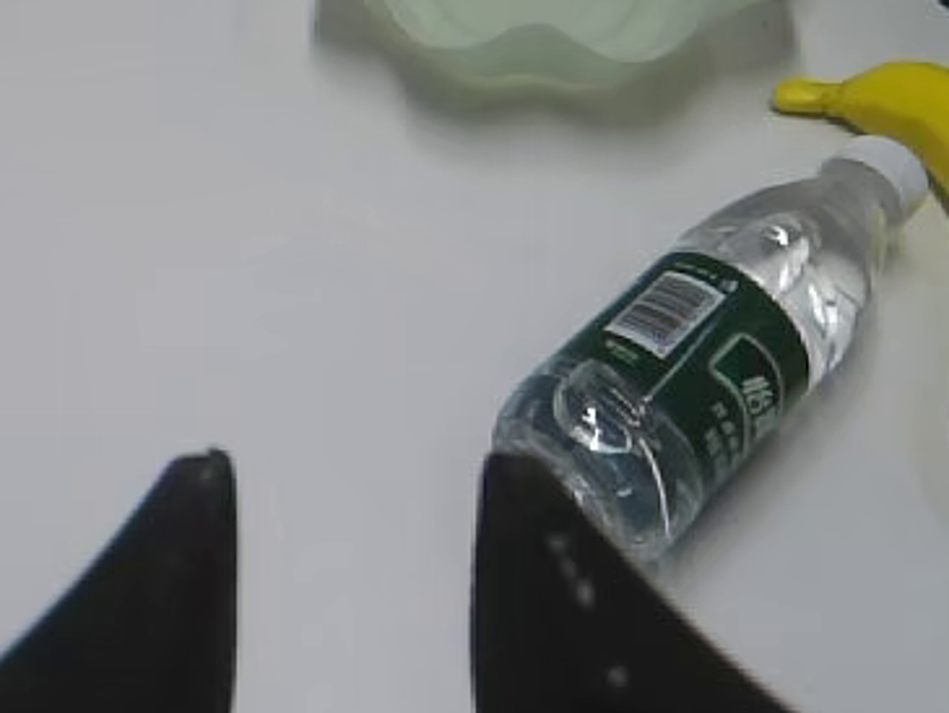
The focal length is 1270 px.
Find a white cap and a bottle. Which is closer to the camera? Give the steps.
White cap: pixel (885, 157), depth ≈ 44.6 cm
Bottle: pixel (653, 404), depth ≈ 34.6 cm
Depths: 34.6 < 44.6
Closer: bottle
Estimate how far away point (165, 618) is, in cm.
8.7
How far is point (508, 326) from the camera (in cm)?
43.7
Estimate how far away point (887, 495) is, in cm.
38.7
